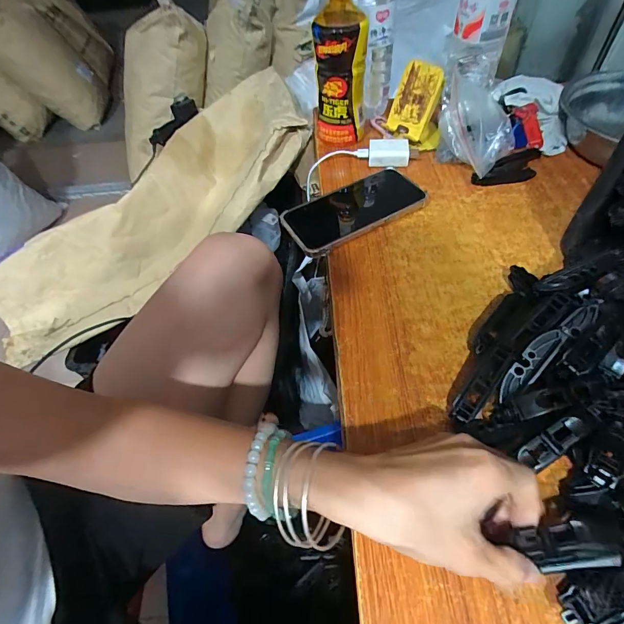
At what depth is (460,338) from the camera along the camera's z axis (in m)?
0.34

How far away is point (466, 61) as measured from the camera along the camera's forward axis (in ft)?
1.67

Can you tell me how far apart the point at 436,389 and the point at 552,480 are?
9.7cm

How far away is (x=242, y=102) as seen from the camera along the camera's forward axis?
730mm

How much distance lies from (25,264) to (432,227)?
75.9cm

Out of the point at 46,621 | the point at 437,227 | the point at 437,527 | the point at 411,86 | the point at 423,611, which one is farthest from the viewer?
the point at 411,86

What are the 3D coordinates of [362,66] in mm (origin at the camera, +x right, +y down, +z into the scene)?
(64, -312, 447)

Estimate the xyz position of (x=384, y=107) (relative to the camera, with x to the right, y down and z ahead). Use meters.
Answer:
(0.120, -0.338, 0.585)

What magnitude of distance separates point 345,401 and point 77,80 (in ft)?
7.03

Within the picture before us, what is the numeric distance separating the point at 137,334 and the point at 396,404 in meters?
0.26

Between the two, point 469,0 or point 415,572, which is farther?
point 469,0

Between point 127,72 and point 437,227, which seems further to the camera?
point 127,72

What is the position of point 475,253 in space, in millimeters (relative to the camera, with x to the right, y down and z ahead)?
(177, -64, 391)

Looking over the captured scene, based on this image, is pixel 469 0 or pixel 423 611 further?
pixel 469 0

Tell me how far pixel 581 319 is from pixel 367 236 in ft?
0.72

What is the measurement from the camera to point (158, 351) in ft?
1.20

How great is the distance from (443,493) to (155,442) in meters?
0.19

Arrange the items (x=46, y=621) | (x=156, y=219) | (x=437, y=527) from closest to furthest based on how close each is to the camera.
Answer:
(x=437, y=527) → (x=46, y=621) → (x=156, y=219)

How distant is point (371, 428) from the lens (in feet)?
0.97

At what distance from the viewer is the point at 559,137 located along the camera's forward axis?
0.48m

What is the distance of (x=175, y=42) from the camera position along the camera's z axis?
1.10 metres

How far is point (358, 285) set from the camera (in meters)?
0.38

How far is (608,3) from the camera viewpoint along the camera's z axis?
1.01 metres
